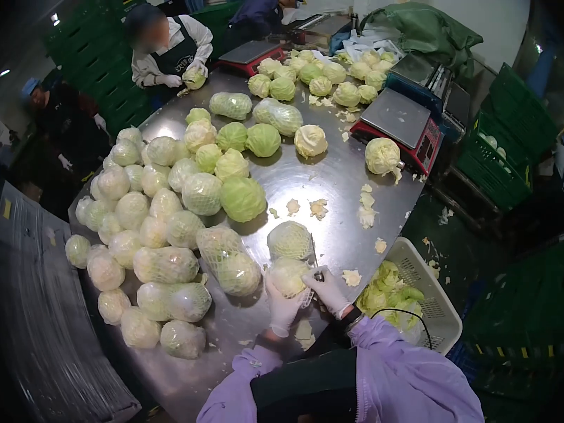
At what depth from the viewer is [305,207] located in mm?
657

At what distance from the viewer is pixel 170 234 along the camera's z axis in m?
0.545

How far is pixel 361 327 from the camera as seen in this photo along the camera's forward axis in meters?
0.382

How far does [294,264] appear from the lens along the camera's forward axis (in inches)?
19.90

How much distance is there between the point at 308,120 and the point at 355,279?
64.2cm

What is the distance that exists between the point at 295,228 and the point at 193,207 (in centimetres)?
30.8

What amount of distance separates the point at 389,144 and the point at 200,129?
0.642 metres

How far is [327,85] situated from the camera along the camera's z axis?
81.6 cm

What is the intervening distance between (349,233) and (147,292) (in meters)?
0.604

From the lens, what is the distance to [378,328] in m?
0.370

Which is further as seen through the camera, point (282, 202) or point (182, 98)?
point (182, 98)

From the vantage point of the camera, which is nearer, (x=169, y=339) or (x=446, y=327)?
(x=169, y=339)

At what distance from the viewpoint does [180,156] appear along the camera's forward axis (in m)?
0.704

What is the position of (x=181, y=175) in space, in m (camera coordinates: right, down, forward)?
(-0.319, -0.115, 0.633)

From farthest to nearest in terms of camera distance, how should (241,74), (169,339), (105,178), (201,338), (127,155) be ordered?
1. (241,74)
2. (127,155)
3. (105,178)
4. (201,338)
5. (169,339)

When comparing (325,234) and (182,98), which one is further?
(182,98)

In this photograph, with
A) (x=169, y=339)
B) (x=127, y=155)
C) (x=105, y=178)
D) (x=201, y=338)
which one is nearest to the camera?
(x=169, y=339)

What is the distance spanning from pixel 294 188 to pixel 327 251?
0.225 meters

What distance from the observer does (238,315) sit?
1.807 feet

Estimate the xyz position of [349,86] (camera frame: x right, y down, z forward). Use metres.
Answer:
(0.278, -0.507, 0.750)

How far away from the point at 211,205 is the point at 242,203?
109 millimetres

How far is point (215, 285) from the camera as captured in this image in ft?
1.928

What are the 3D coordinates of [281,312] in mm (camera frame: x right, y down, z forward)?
(-1, 226, 448)
